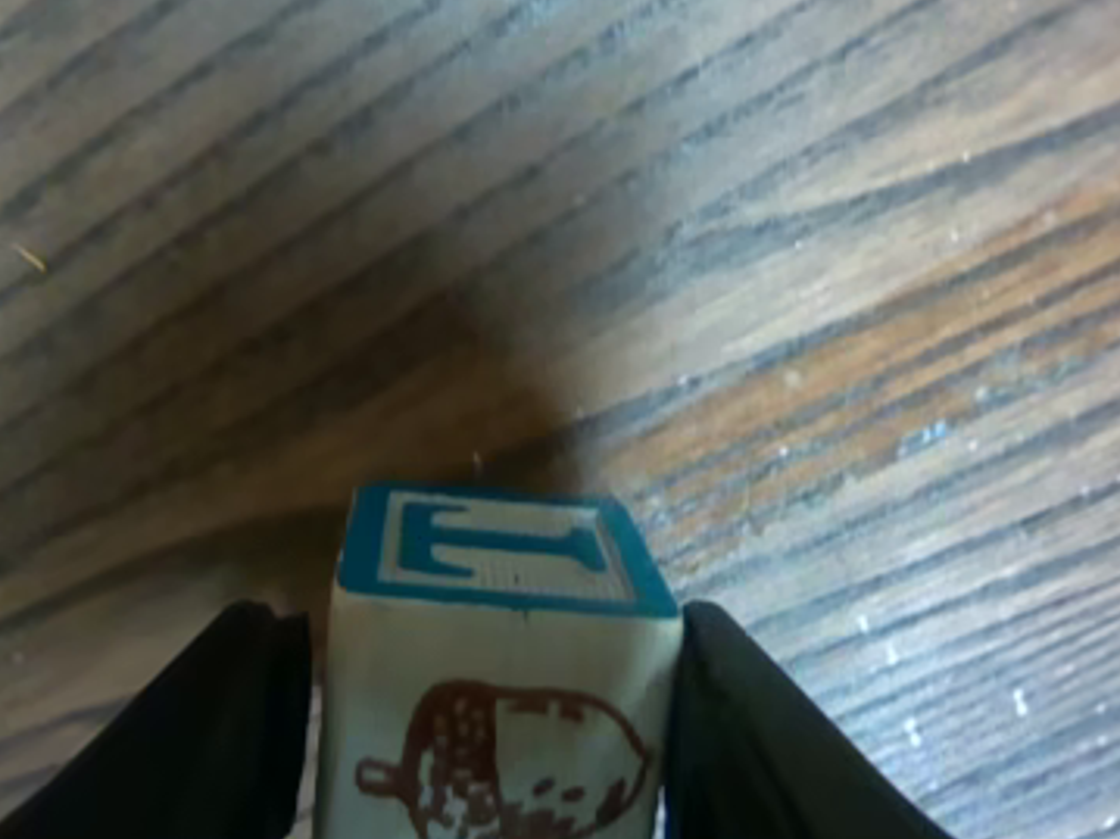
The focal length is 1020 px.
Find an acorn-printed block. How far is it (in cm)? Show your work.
Position in the image: (503, 615)
Edges: (329, 668), (668, 695)
Size in the image = sqrt((668 - 329)^2 + (695 - 668)^2) = 340 px
Physical size ≈ 2.6 cm
Depth = focal length * physical size / size in the image = 1020 * 2.6 / 340 = 7.8 cm
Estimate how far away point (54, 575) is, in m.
0.115
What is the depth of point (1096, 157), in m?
0.109
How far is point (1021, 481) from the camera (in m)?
0.114
